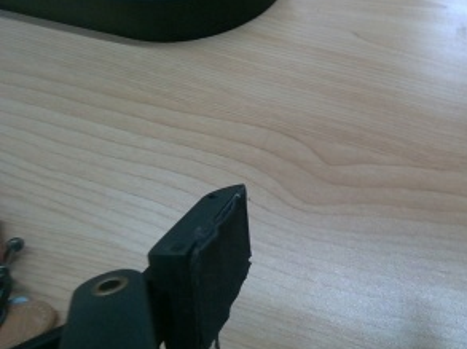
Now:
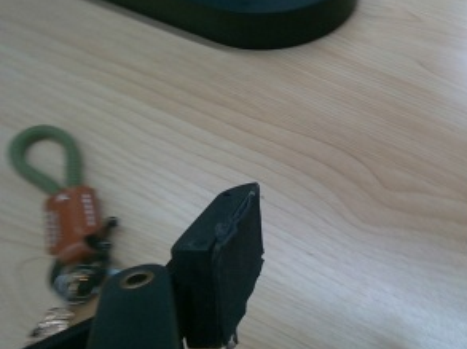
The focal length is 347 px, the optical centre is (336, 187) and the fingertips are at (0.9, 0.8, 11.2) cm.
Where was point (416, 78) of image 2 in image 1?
[352, 49]
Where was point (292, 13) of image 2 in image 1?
out of view
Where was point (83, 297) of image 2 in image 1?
out of view
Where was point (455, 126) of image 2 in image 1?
[396, 91]
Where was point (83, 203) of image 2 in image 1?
out of view
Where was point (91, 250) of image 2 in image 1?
out of view
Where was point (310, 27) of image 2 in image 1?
[234, 11]
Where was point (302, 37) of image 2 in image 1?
[227, 23]
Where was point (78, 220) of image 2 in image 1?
out of view
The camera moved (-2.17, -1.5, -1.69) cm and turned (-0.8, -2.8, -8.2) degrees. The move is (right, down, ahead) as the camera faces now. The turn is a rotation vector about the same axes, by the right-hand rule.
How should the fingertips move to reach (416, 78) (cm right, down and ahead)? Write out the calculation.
Same point in image 1: (352, 49)
Lens distortion: small
With the camera's turn undone = (352, 49) rotated by (0.8, 2.8, 8.2) degrees = (389, 48)
Parallax in y = 48 − 78 = -30 px
Pixels from centre = 48 − 187 = -139 px
Depth = (focal length × move down − pixels from centre × move ahead) ÷ parallax = (347 × (-1.5) − (-139) × (-1.69)) ÷ (-30) = (-520.5 − 234.91) ÷ (-30) = -755.41 ÷ (-30) = 25.2 cm
Right of the camera = (x − centre x) × depth ÷ focal length = (416 − 336) × 25.2 ÷ 347 = 5.8 cm
Down from the camera = (y − centre y) × depth ÷ focal length = (78 − 187) × 25.2 ÷ 347 = -7.9 cm
Offset = (right, down, depth) − fingertips = (5.8, -7.9, 25.2) − (0.9, 0.8, 11.2) = (4.9, -8.7, 14.0) cm
If I closed now, would that point be between the fingertips? no
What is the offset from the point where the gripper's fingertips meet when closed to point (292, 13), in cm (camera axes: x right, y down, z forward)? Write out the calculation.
Same point in image 1: out of view, so can't triangulate
Estimated depth ≈ 23.7 cm
Right of the camera = (x − centre x) × depth ÷ focal length = (292 − 336) × 23.7 ÷ 347 = -3.0 cm
Down from the camera = (y − centre y) × depth ÷ focal length = (13 − 187) × 23.7 ÷ 347 = -11.9 cm
Offset = (right, down, depth) − fingertips = (-3.0, -11.9, 23.7) − (0.9, 0.8, 11.2) = (-3.9, -12.7, 12.5) cm
If I closed now, would that point be between the fingertips? no
